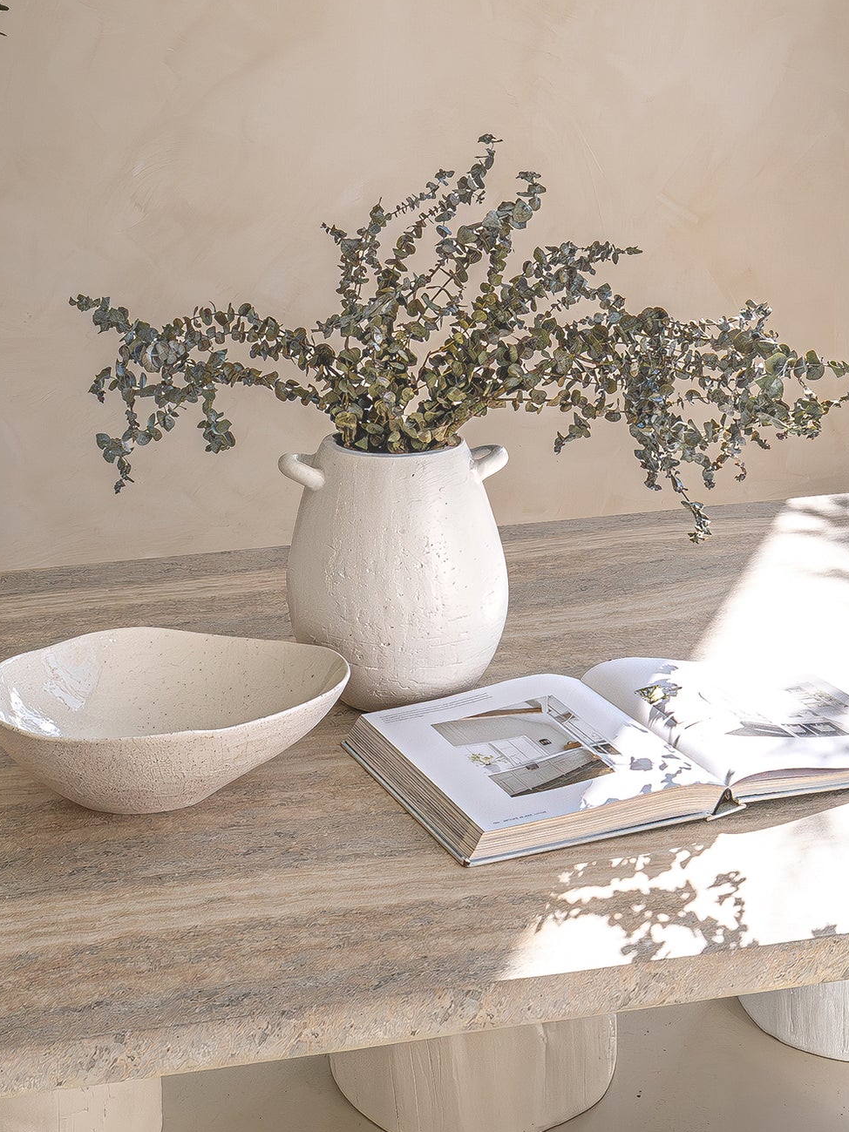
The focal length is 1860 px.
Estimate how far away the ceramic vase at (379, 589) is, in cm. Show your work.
Endpoints: (388, 452), (388, 707)
Physical size ≈ 22.1 cm
Apparent size = 707 - 452 = 255 px
Distance from the camera = focal length × physical size / apparent size = 1860 × 22.1 / 255 = 161.2 cm
